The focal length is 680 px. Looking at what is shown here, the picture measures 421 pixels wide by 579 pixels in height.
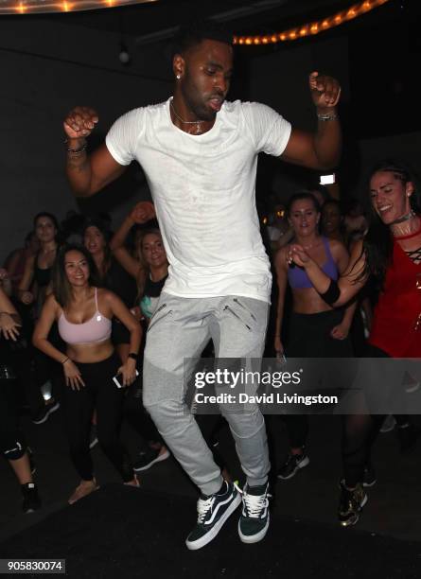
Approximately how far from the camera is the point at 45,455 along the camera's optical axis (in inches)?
209

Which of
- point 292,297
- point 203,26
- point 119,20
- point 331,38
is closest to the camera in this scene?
point 203,26

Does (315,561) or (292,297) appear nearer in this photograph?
(315,561)

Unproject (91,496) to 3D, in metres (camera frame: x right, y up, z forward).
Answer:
(-0.58, -1.01, 3.33)

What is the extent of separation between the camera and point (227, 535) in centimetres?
288

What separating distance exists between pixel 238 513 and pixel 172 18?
7.92 metres

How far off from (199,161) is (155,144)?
0.18m

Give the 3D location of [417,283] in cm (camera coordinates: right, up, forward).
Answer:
(102, 3, 334)

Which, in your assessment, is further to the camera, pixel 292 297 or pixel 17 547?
pixel 292 297

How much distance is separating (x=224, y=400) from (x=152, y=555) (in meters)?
0.72

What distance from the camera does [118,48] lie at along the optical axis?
10.1 m

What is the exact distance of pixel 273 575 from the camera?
8.28 ft

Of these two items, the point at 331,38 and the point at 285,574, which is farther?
the point at 331,38

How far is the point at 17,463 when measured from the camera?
165 inches

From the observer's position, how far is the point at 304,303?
4.75m

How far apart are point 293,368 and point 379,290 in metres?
1.27

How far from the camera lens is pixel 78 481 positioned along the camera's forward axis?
477 centimetres

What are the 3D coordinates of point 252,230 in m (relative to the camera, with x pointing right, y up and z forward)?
(0.16, 0.23, 2.70)

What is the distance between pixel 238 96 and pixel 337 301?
8.62 metres

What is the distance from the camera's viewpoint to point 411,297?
3.36 metres

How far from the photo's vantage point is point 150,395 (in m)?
2.69

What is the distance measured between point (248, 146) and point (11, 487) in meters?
3.18

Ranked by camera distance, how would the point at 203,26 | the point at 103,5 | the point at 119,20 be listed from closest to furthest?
the point at 203,26 < the point at 103,5 < the point at 119,20
